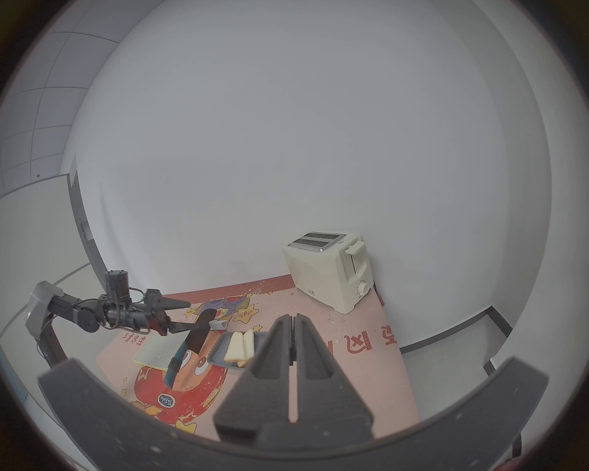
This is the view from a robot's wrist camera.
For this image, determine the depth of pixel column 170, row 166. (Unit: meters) 0.55 m
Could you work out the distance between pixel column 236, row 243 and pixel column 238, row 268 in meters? 0.11 m
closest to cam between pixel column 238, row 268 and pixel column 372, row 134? Pixel column 372, row 134
